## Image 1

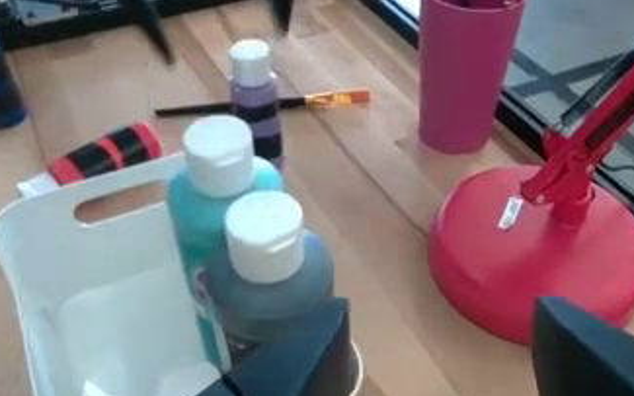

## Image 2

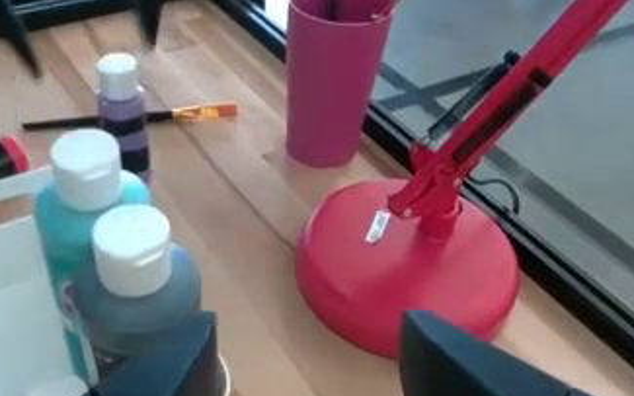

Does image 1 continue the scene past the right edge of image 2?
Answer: no
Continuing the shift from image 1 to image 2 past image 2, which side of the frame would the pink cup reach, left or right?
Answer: left
